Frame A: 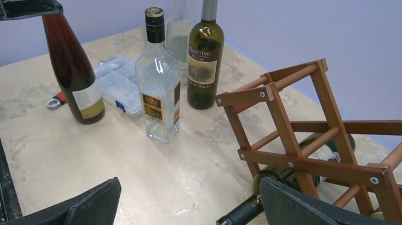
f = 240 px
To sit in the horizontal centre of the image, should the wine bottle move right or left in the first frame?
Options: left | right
right
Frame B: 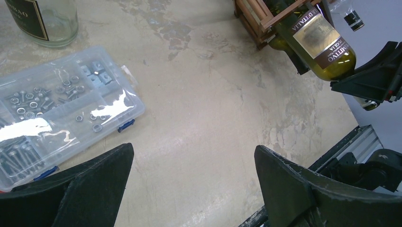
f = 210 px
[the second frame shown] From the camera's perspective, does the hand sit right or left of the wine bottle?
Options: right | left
left
